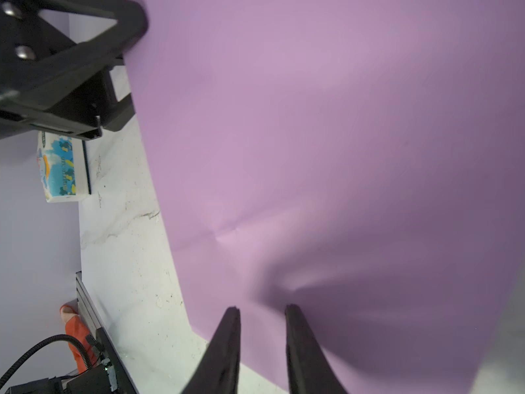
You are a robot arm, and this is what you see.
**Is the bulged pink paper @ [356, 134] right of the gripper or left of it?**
Right

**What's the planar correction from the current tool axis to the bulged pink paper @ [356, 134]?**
Right 1.3 inches, up 2.8 inches

